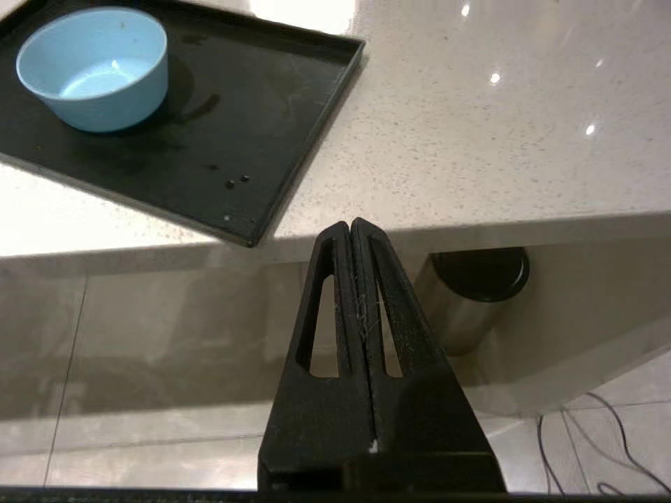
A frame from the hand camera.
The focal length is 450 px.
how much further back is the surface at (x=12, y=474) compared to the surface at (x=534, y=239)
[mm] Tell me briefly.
It's 616 mm deeper.
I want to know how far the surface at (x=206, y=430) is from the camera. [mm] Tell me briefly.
The camera is 1058 mm from the surface at (x=206, y=430).
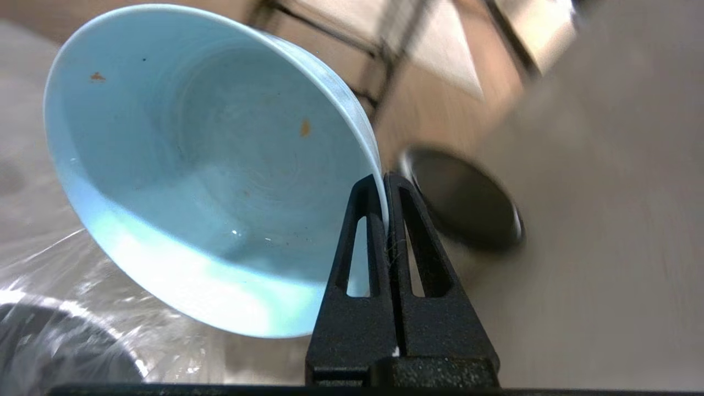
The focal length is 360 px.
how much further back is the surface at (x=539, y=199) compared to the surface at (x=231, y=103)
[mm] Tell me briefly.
It's 349 mm deeper.
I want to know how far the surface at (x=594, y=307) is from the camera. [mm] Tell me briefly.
The camera is 366 mm from the surface at (x=594, y=307).
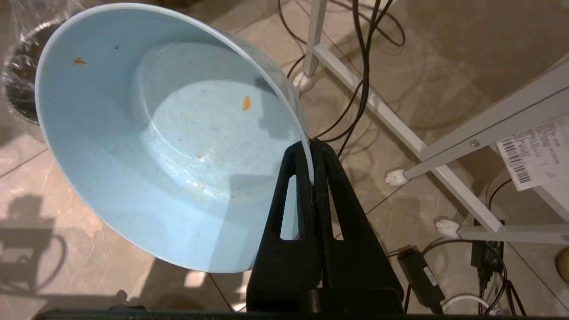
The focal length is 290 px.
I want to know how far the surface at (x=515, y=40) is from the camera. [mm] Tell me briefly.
The camera is 804 mm from the surface at (x=515, y=40).
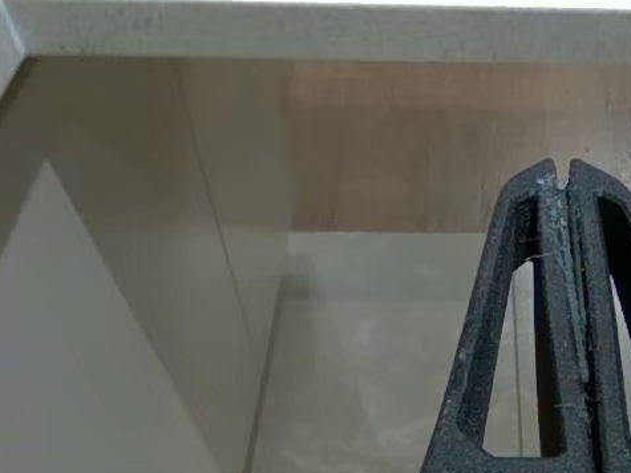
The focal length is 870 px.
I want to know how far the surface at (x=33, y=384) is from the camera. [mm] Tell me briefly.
The camera is 578 mm from the surface at (x=33, y=384).
